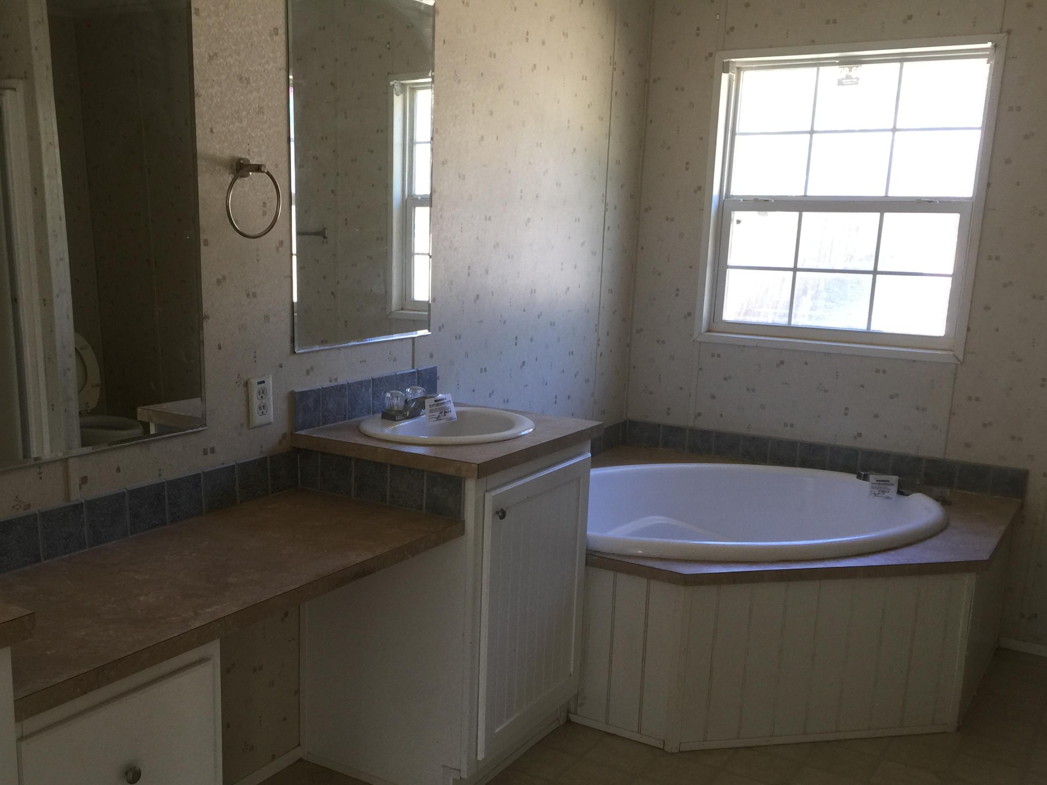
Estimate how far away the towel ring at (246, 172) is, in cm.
238.8
